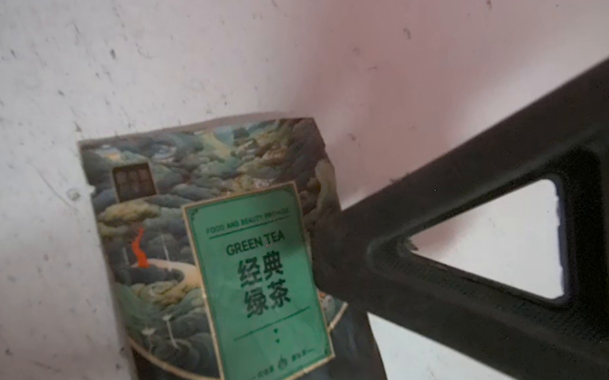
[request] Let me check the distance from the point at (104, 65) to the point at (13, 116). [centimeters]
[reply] 2.4 cm.
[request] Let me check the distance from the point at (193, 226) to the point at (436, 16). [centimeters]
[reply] 14.7 cm.
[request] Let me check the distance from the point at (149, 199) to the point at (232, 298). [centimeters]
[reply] 3.3 cm.
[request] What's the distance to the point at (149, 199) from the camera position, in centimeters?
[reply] 10.7 cm.
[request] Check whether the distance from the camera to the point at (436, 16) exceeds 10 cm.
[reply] Yes.
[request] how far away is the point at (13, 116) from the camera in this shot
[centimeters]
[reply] 8.9 cm.
